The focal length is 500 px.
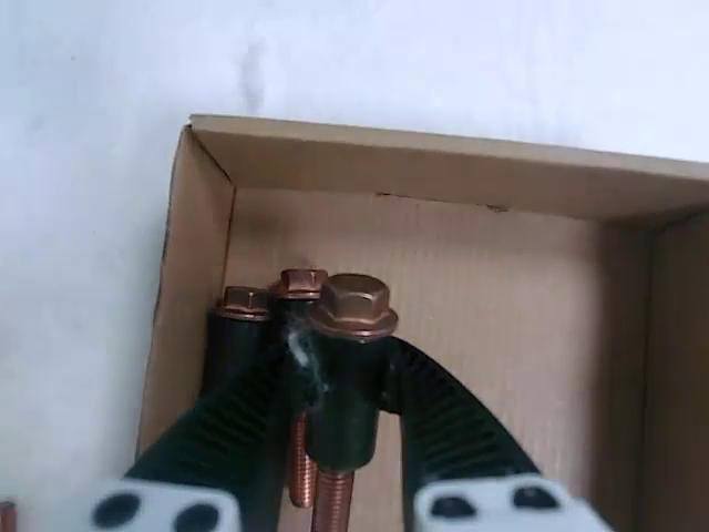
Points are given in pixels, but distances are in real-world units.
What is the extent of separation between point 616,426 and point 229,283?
0.450ft

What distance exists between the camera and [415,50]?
17.4 centimetres

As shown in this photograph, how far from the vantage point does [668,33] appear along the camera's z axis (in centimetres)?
17.2

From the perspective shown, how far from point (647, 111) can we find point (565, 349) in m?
0.09

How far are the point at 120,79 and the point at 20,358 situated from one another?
0.10 m

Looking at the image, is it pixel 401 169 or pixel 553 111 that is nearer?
pixel 401 169

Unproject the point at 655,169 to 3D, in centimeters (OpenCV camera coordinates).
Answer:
(7.0, -2.3, 12.1)

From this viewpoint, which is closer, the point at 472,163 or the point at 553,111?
the point at 472,163

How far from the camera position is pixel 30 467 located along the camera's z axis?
0.525ft

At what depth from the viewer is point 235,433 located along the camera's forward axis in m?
0.09

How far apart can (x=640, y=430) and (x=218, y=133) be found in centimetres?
15.9

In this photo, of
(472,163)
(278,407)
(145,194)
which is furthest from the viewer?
(145,194)

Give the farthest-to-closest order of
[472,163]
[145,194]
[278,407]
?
1. [145,194]
2. [472,163]
3. [278,407]

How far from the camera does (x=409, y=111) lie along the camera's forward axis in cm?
17.2

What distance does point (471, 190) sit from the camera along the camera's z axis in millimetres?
152

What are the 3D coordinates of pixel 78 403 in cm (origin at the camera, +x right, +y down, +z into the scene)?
(-9.2, 4.4, 16.1)

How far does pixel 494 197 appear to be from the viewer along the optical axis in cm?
15.8

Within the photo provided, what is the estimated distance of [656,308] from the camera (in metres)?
0.16

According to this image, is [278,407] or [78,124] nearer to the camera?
[278,407]

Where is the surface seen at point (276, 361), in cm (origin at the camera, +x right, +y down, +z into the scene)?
(-2.1, 2.2, 11.7)

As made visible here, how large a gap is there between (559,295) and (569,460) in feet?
0.18

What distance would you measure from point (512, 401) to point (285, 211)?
0.327 ft

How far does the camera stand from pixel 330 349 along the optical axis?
116 millimetres
